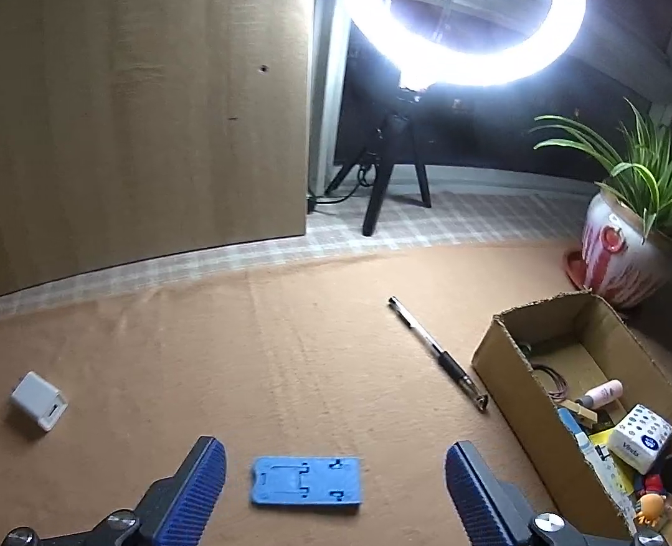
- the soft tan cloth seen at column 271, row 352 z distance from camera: 0.36 metres
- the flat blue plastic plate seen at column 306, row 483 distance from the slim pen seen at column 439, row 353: 0.19 metres
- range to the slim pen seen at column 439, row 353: 0.37 metres
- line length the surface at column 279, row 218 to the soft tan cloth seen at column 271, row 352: 0.20 metres
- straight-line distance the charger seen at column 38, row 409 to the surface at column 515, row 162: 0.90 metres
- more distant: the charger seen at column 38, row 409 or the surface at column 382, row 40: the surface at column 382, row 40
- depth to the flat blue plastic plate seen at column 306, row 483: 0.26 metres
